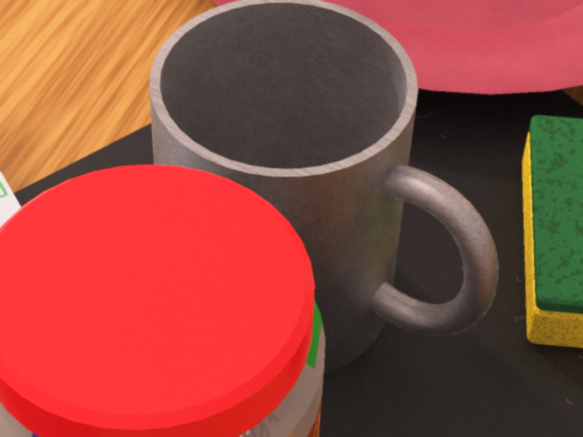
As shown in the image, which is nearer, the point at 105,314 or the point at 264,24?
the point at 105,314

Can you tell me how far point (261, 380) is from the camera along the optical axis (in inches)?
10.38

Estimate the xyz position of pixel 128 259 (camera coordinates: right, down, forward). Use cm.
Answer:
(-3.3, 0.8, 28.1)

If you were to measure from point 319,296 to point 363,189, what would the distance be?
0.139 feet

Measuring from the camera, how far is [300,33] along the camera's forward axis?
1.422 feet

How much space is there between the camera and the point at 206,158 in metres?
0.379

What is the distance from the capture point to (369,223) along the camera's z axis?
0.404m

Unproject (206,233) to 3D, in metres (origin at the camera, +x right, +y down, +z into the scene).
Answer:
(-0.017, 0.003, 0.287)

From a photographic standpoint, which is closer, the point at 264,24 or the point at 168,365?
the point at 168,365

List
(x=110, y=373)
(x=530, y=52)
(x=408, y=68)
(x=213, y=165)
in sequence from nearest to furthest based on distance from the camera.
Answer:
(x=110, y=373) → (x=213, y=165) → (x=408, y=68) → (x=530, y=52)

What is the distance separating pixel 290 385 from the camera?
275mm

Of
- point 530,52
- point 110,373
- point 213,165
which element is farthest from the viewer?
point 530,52

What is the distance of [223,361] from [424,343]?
20.0 centimetres

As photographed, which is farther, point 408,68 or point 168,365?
point 408,68

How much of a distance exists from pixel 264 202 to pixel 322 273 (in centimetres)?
11.8

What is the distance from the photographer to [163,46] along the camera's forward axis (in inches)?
16.14

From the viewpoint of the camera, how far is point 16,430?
27.3 cm

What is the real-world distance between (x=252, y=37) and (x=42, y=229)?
164 millimetres

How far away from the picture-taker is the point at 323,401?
0.440 meters

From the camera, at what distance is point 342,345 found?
44.0 cm

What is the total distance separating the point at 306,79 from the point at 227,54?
1.12 inches

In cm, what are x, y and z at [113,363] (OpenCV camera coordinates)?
(-3.3, 2.7, 26.4)

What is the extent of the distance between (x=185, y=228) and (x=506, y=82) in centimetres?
25.6
